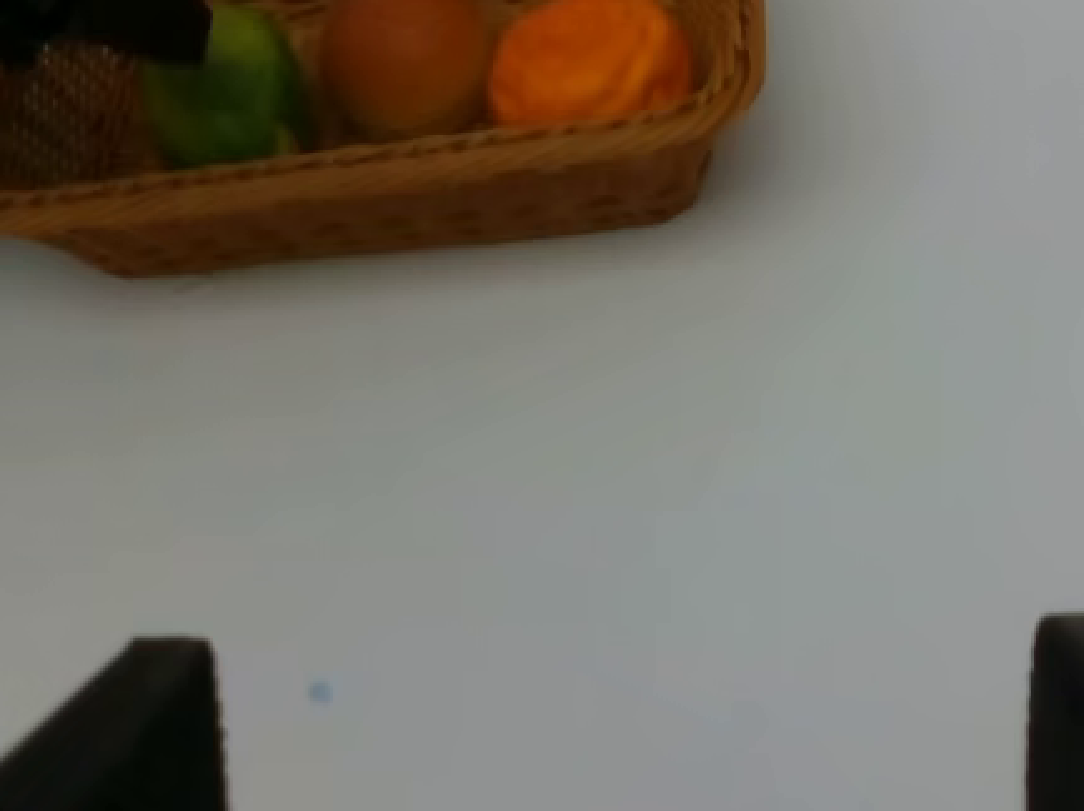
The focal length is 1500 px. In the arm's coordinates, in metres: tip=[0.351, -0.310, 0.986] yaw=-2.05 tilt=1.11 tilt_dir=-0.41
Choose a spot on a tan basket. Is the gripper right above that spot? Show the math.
Tan basket: at (399, 201)
Where the gripper would land: below the picture
Gap right in the picture ≈ -0.097 m
Gap up in the picture ≈ 0.314 m
Picture right, in the arm's axes = (cos(yaw), sin(yaw)) = (cos(-2.05), sin(-2.05)) = (-0.461, -0.887)
Picture up, in the arm's axes = (-sin(yaw), cos(yaw)) = (0.887, -0.461)
Move = gap right × picture right + gap up × picture up = -0.097 × (-0.461, -0.887) + 0.314 × (0.887, -0.461) = (0.323, -0.059) m
New position = tip + move = (0.351, -0.310) + (0.323, -0.059) = (0.674, -0.369) m
Length of the move = √(0.323² + (-0.059)²) = 0.328 m
Lined up (within 0.02 m)? 0.328 ≥ 0.02, so no
